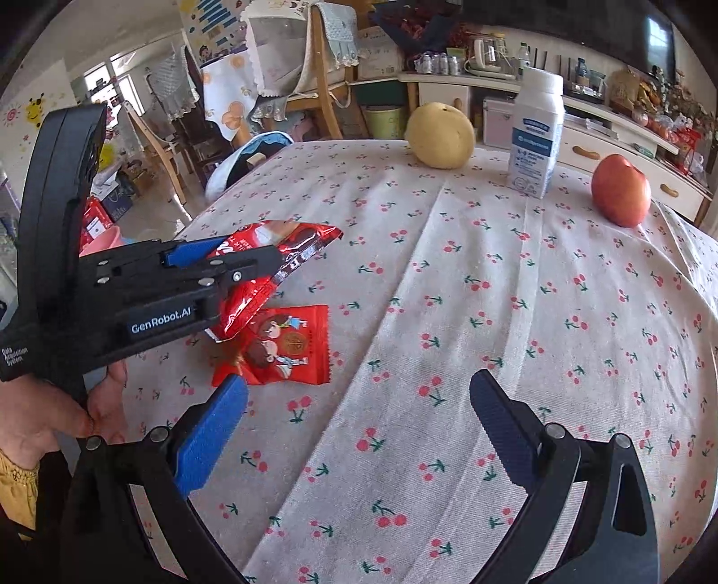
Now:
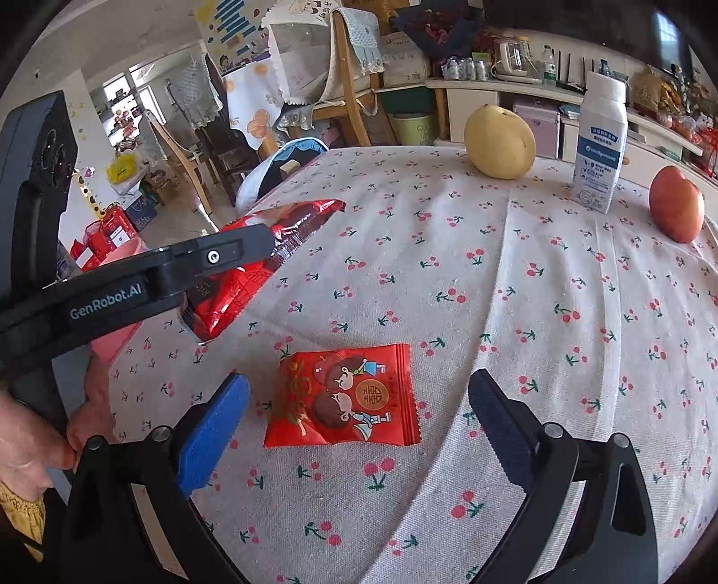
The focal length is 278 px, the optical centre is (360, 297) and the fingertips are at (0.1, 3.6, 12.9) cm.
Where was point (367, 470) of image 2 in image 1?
[289, 406]
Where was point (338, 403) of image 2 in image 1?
[266, 348]
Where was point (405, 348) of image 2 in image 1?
[324, 308]
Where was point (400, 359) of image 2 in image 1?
[319, 317]
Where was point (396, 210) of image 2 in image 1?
[338, 198]
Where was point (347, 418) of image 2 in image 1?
[271, 360]
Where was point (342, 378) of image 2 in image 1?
[271, 329]
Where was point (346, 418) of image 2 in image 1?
[271, 359]
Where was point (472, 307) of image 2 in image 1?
[387, 277]
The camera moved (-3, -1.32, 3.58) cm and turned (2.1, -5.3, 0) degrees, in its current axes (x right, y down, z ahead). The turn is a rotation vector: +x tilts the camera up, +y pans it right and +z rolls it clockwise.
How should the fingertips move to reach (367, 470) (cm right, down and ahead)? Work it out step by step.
Match in image 1: (289, 406)
Lens distortion: too large to triangulate
Depth by eye: about 11.1 cm
Right of the camera: about 0.3 cm
Down from the camera: about 8.1 cm
Offset = (right, down, depth) - fingertips = (0.3, 8.1, 11.1) - (0.1, 3.6, 12.9) = (0.2, 4.5, -1.8) cm
If I closed now, would that point be between the fingertips? no
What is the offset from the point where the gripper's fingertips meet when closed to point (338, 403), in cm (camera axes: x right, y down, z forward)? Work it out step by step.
Match in image 1: (266, 348)
Lens distortion: small
Without the rotation = (266, 348) rotated by (-2.1, 5.3, 0) degrees = (293, 357)
Shift in y = 357 - 403 = -46 px
Pixels from centre = 357 - 297 = 60 px
Depth = (focal length * move down - pixels from centre * move ahead) / shift = (278 * (-1.32) - 60 * 3.58) / (-46) = (-366.96 - 214.8) / (-46) = -581.76 / (-46) = 12.6 cm
Right of the camera: about -1.1 cm
Down from the camera: about 5.1 cm
Offset = (right, down, depth) - fingertips = (-1.1, 5.1, 12.6) - (0.1, 3.6, 12.9) = (-1.2, 1.5, -0.3) cm
If I closed now, would that point be between the fingertips? maybe
